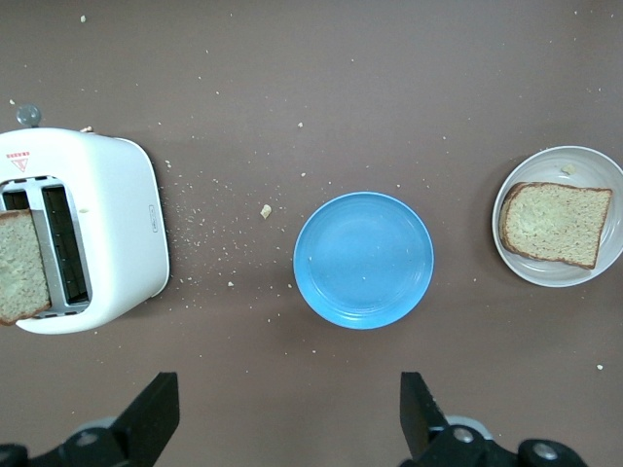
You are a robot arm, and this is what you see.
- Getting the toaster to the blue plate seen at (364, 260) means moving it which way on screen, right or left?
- Right.
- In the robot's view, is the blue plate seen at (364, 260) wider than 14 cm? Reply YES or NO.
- YES.
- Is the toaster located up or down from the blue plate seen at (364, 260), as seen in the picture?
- Up.
